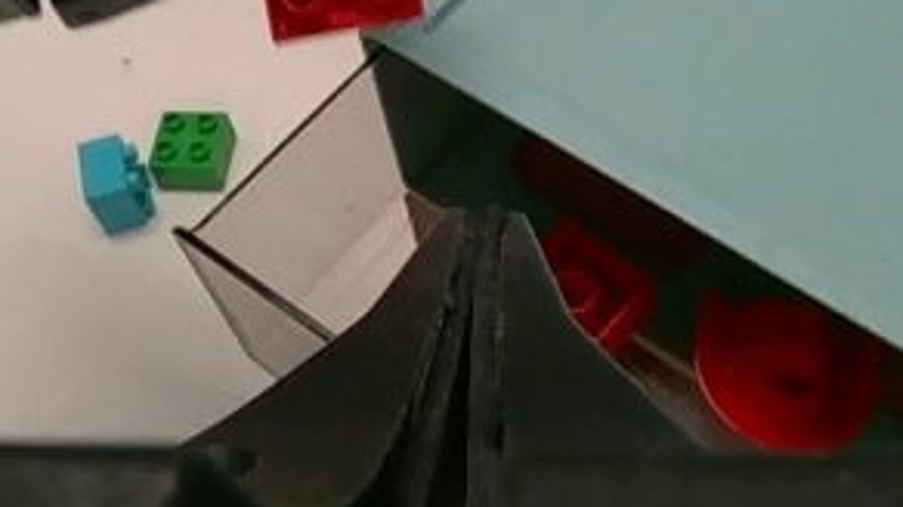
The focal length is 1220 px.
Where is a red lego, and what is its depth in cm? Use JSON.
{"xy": [607, 292], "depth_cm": 33.1}
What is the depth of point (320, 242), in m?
0.340
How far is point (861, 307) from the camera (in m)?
0.262
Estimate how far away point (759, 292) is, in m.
0.324
